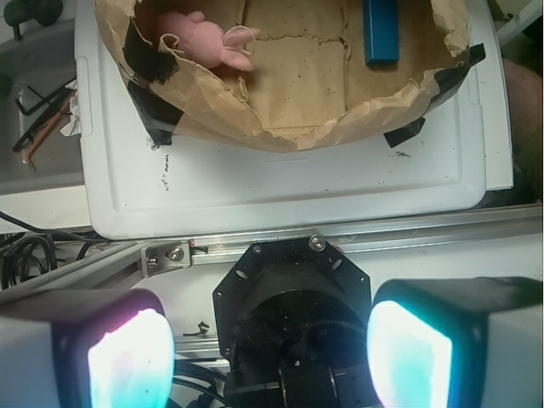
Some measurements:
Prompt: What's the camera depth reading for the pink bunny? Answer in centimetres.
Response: 26.3 centimeters

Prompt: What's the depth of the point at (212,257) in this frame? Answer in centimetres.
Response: 30.4 centimeters

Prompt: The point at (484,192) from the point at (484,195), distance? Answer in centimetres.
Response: 0.7 centimeters

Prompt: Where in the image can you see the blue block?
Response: (382,32)

